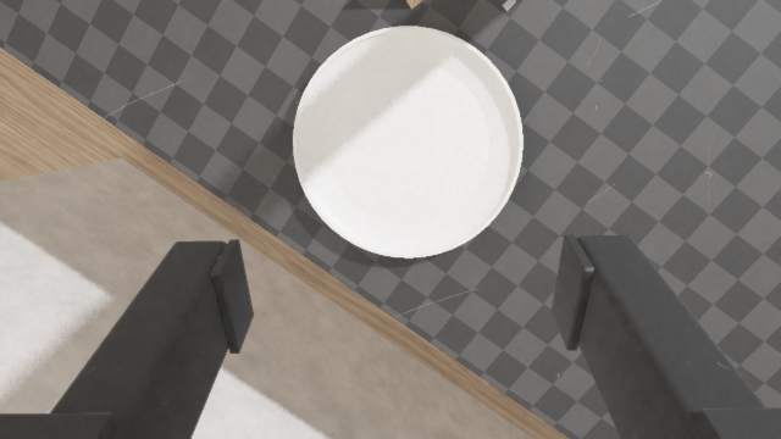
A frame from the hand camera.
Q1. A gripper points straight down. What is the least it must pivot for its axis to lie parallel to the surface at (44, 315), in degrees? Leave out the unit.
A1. 0

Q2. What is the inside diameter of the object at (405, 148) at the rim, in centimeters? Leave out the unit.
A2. 20.1

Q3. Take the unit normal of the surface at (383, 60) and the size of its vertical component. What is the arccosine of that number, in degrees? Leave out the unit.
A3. 15

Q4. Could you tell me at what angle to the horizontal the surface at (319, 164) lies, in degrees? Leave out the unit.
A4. 19

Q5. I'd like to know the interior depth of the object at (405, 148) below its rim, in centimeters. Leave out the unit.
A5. 1.4

